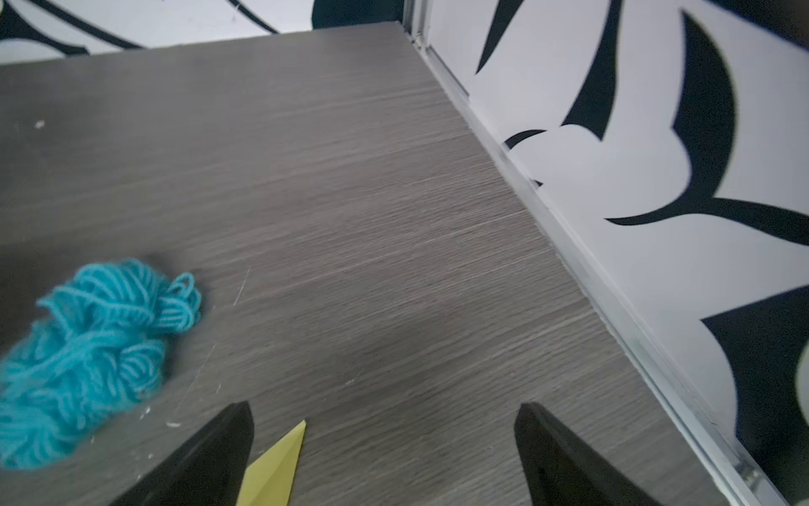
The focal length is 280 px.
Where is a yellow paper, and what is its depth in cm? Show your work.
Pixel: (271, 473)
Endpoints: (256, 459), (295, 469)
Size in pixels = √((295 − 256)² + (469 − 459)²) = 40 px
Physical size ≈ 2.2 cm
Distance = focal length × physical size ÷ size in pixels = 280 × 2.2 ÷ 40 = 15.4 cm
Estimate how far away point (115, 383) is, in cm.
14.8
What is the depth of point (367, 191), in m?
0.26
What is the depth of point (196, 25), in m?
0.38
